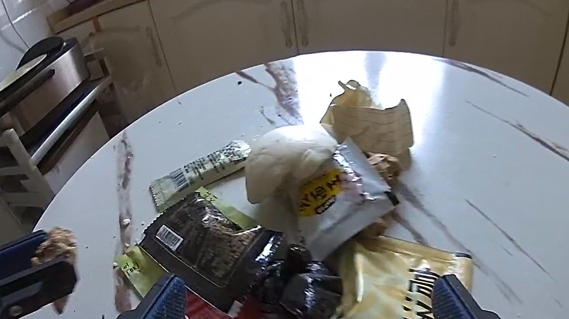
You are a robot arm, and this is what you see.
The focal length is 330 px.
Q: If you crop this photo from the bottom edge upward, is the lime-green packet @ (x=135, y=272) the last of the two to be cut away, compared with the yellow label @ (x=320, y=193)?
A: No.
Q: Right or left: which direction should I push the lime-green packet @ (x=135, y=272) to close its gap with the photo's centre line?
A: Right.
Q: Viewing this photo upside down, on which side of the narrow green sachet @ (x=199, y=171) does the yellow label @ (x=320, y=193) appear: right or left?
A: Left.
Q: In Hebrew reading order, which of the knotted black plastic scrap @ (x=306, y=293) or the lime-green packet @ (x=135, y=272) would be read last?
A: The lime-green packet.
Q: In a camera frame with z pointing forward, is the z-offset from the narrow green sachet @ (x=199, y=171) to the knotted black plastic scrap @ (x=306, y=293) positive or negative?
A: Negative.
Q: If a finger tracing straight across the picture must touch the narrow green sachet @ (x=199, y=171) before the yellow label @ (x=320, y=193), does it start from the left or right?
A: Left.
